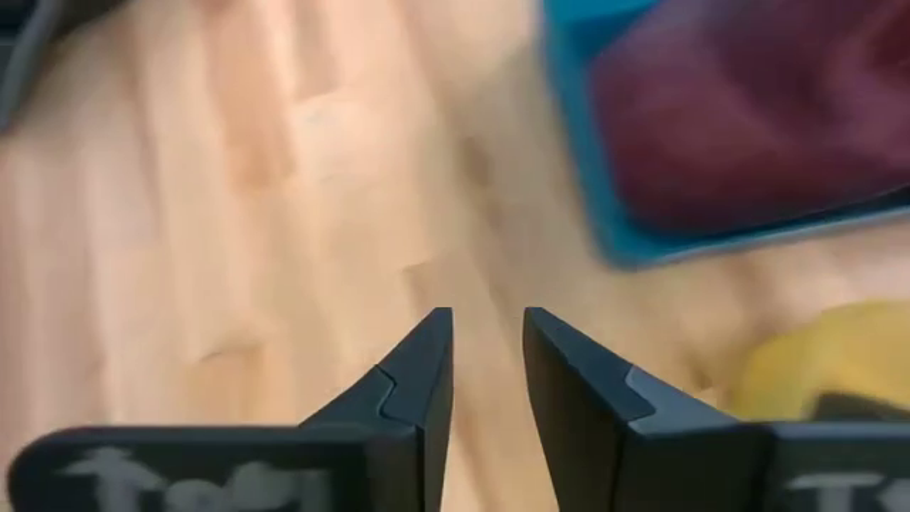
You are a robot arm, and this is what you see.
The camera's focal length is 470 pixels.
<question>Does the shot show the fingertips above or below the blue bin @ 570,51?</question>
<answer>The fingertips appear below the blue bin @ 570,51 in the shot.</answer>
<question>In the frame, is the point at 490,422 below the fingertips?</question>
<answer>Yes.</answer>
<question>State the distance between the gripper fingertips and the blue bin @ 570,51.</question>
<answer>Distance is 0.240 m.</answer>
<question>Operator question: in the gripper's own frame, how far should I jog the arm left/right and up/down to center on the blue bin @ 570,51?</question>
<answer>Move 0.063 m to the right and 0.074 m up.</answer>
